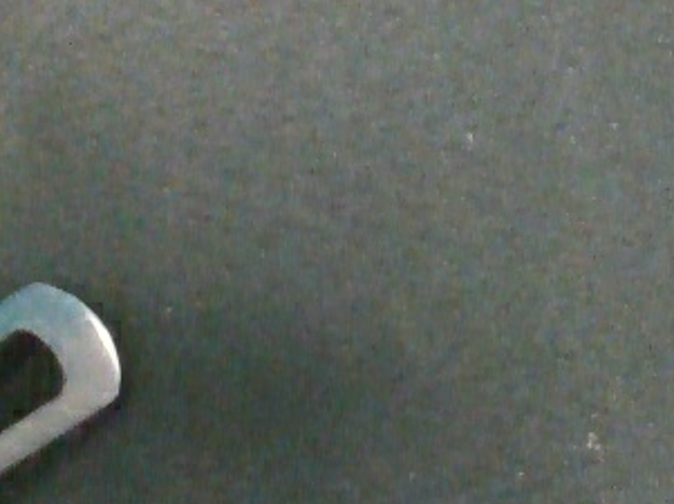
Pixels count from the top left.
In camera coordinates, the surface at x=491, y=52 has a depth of 0.229m.
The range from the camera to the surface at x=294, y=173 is 0.233m.
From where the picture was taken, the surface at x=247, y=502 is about 0.233m away.
